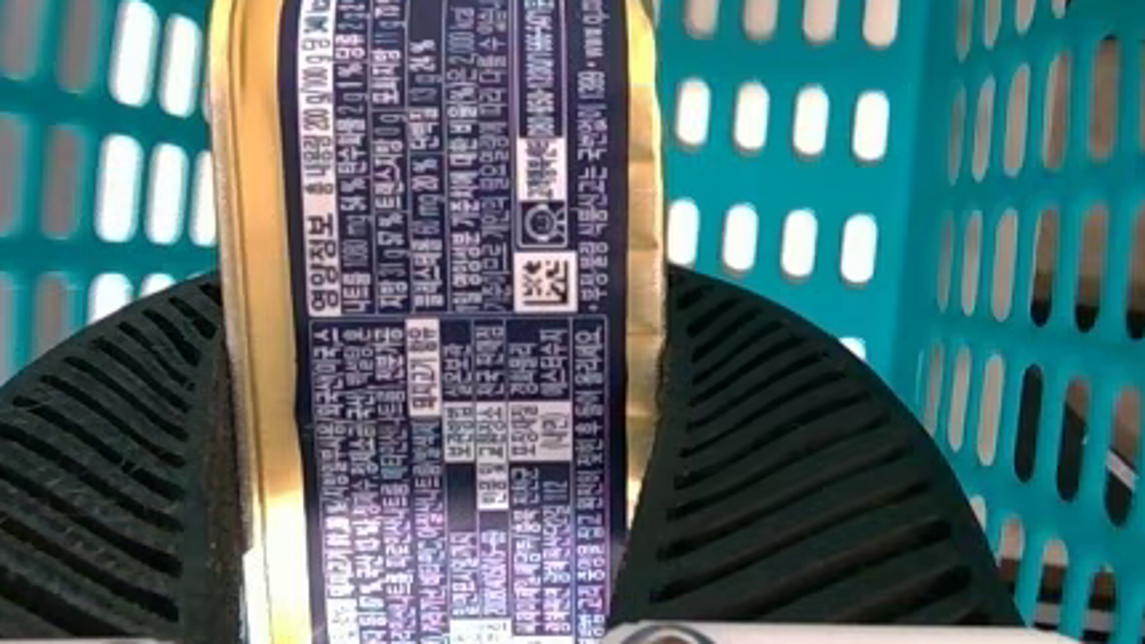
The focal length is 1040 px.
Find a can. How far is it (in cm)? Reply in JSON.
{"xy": [438, 137], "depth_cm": 11.2}
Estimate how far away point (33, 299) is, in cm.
23.6
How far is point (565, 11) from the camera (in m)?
0.112
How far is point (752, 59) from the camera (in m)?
0.319
